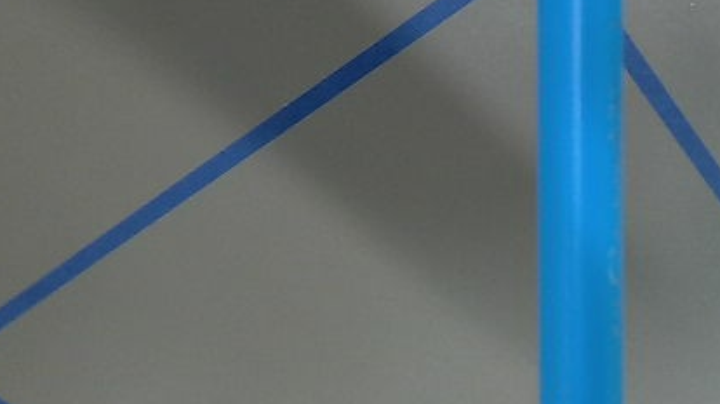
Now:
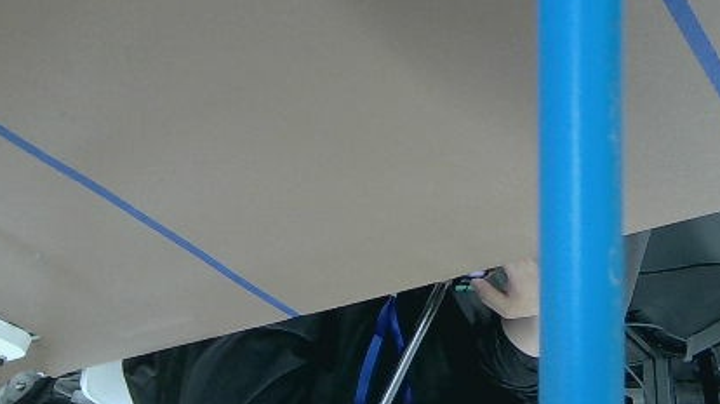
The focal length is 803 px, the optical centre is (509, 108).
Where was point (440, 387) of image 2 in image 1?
out of view
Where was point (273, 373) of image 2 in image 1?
out of view
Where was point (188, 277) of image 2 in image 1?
out of view
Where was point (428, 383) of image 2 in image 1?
out of view
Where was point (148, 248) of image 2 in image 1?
out of view
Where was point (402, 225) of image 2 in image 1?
out of view
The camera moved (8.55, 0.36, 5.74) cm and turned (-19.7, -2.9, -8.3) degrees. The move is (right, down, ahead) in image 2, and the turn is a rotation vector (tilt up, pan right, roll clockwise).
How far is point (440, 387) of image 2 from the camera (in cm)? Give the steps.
Match in image 1: out of view, so can't triangulate
Estimated depth ≈ 102.7 cm
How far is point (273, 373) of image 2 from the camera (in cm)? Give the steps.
Match in image 1: out of view, so can't triangulate
Estimated depth ≈ 81.8 cm
